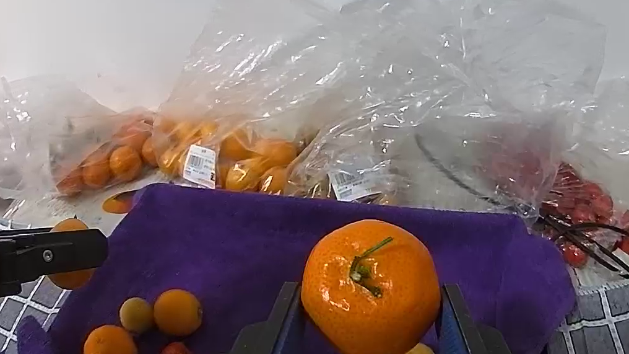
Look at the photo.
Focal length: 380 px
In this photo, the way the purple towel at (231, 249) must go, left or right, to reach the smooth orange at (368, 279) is right.
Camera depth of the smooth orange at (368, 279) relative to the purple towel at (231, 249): closer.
